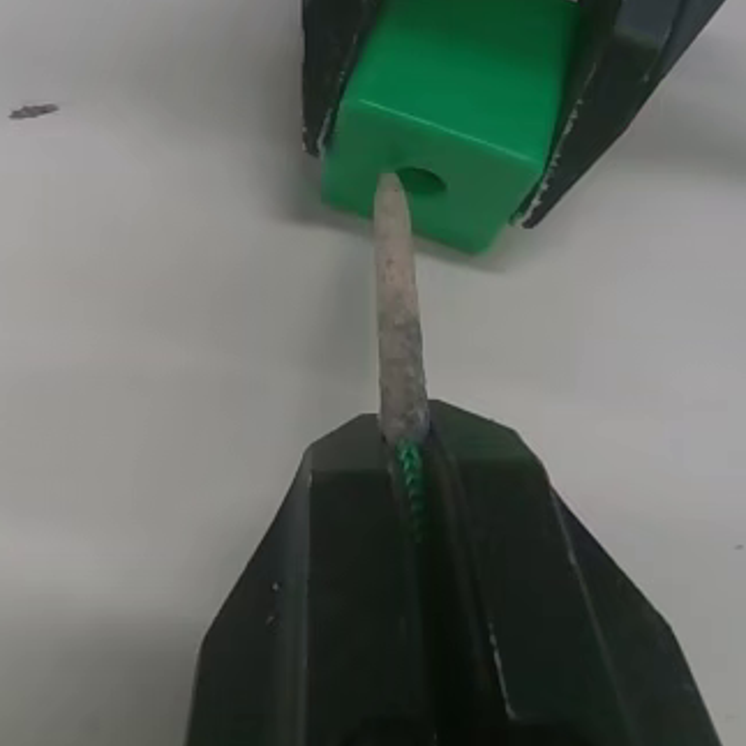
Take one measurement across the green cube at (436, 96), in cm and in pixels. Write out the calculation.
Real size ≈ 2.7 cm
Edges: (357, 69), (551, 137)
Size in the image = sqrt((551 - 357)^2 + (137 - 69)^2) = 206 px
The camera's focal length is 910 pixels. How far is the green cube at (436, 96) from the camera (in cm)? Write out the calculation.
Depth = focal length * real size / size in the image = 910 * 2.7 / 206 = 11.9 cm
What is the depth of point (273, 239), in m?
0.14
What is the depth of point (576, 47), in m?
0.12
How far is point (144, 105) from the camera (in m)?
0.15
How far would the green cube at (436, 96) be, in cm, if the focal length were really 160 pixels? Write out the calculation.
Depth = focal length * real size / size in the image = 160 * 2.7 / 206 = 2.1 cm
